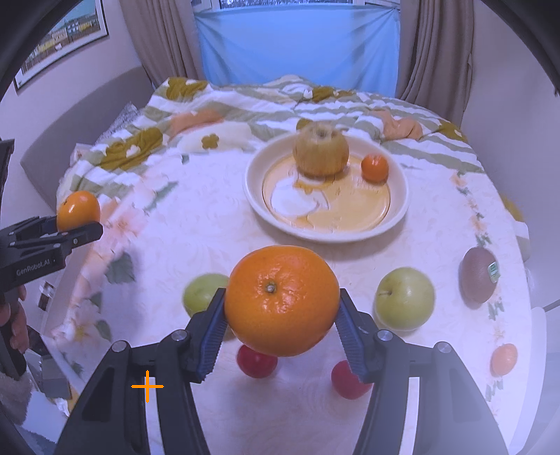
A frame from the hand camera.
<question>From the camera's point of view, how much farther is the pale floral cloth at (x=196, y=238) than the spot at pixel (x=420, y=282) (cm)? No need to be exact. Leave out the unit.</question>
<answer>10</answer>
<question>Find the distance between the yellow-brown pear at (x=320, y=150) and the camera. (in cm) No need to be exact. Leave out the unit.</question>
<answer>23</answer>
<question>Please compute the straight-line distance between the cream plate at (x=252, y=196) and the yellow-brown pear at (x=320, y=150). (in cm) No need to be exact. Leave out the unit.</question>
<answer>10</answer>
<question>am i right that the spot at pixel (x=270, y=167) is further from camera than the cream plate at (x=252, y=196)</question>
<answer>yep</answer>
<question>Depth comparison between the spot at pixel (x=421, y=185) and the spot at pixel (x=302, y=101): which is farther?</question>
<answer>spot at pixel (x=302, y=101)</answer>
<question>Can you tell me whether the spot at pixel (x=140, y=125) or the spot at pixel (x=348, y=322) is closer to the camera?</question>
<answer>spot at pixel (x=348, y=322)</answer>
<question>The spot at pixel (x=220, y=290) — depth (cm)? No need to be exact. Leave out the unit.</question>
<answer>11</answer>
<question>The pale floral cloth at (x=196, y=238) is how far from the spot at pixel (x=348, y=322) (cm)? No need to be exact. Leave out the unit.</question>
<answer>21</answer>
